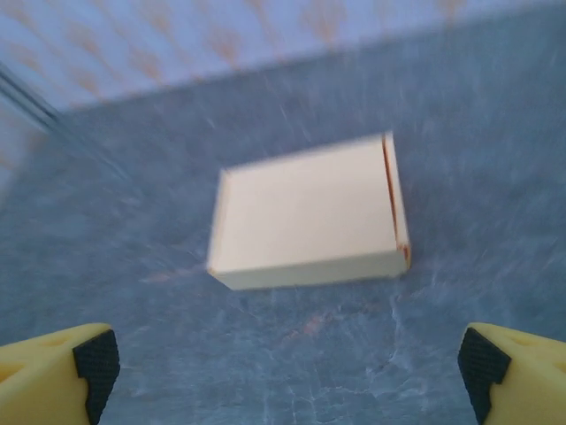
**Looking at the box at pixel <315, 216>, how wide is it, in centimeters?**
15.4

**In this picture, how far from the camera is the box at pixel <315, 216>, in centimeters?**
27.4

